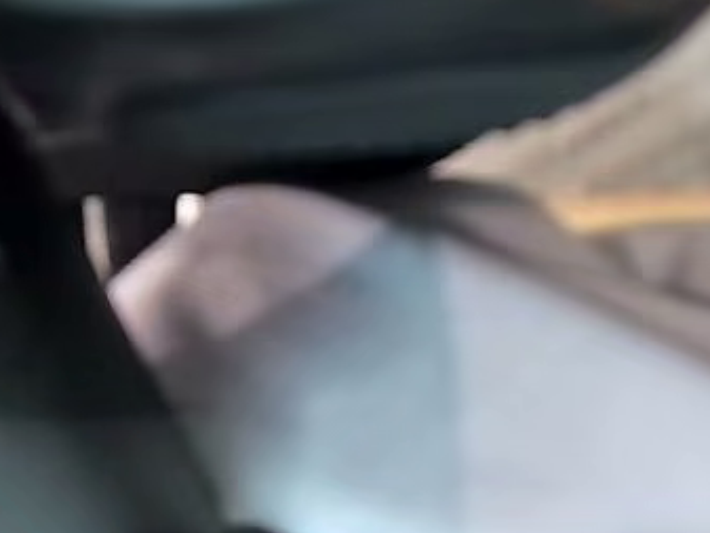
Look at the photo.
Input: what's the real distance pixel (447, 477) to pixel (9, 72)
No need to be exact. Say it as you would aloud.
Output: seven centimetres
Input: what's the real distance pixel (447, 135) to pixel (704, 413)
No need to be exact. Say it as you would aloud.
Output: five centimetres
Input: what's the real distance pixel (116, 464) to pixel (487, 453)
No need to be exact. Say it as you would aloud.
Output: five centimetres
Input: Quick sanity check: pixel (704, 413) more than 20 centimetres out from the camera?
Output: no
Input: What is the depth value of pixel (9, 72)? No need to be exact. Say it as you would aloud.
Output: six centimetres
